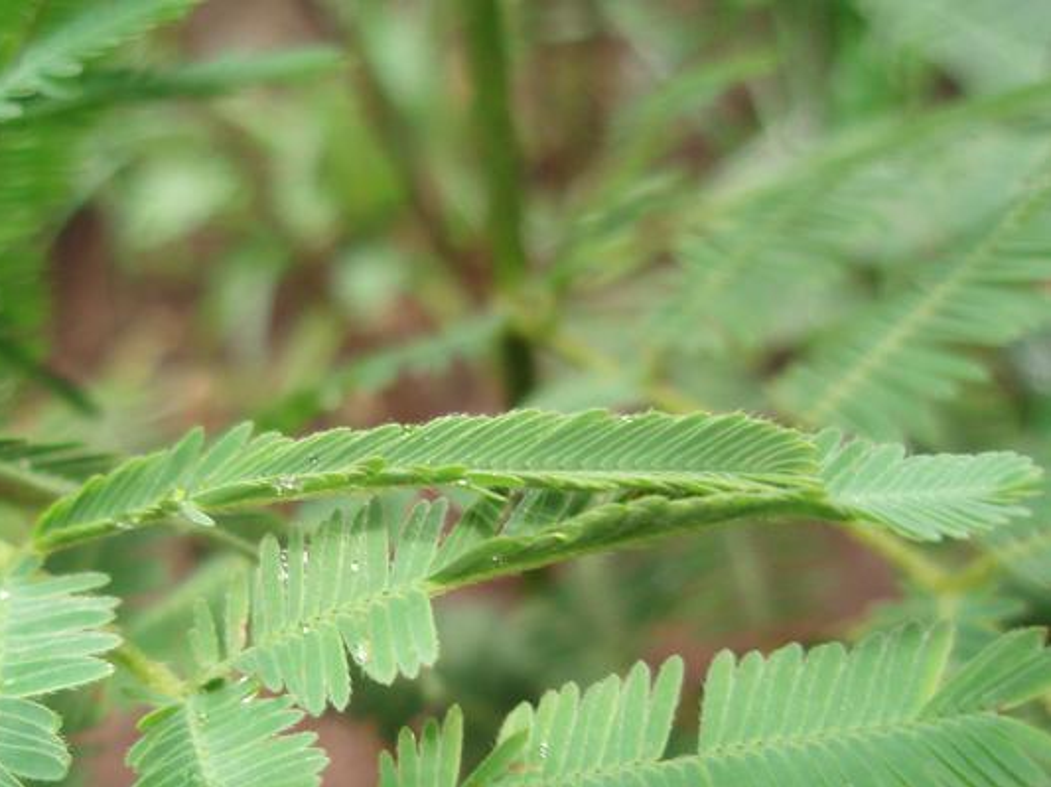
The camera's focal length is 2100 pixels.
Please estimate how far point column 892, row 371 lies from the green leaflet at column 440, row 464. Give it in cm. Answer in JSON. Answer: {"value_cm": 5.3}
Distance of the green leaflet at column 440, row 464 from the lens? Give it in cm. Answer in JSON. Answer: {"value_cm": 11.4}
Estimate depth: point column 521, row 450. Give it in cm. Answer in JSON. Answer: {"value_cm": 11.5}
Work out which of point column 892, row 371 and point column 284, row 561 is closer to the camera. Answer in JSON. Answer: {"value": "point column 284, row 561"}
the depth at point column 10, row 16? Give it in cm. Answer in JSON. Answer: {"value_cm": 13.7}
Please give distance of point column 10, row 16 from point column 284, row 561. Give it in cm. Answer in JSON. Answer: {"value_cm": 4.3}
